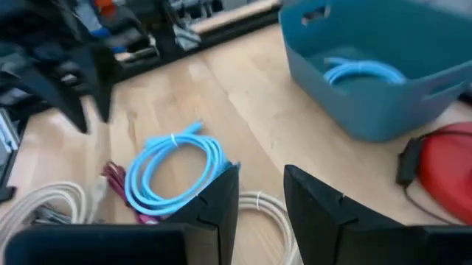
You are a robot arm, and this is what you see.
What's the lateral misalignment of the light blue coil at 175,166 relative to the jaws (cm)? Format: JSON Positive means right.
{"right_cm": -11}

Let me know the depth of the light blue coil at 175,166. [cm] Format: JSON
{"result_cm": 38}

